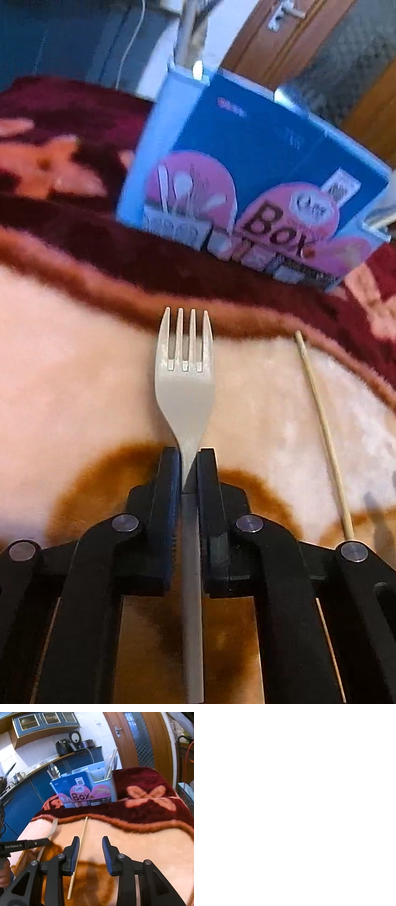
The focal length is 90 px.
The image puts the blue utensil box at (x=85, y=789) at a depth of 24.1 centimetres.
In the comparison between the surface at (x=163, y=814) and the surface at (x=92, y=763), the closer to the camera is the surface at (x=163, y=814).
The surface at (x=99, y=852) appears at a camera distance of 15.0 centimetres.
Measured from the camera, the closer of the surface at (x=108, y=742) and the surface at (x=162, y=826) is the surface at (x=162, y=826).
The surface at (x=71, y=813) has a depth from the camera of 27.1 centimetres.
Relative to the camera, the surface at (x=53, y=861) sits at a depth of 6.5 centimetres.
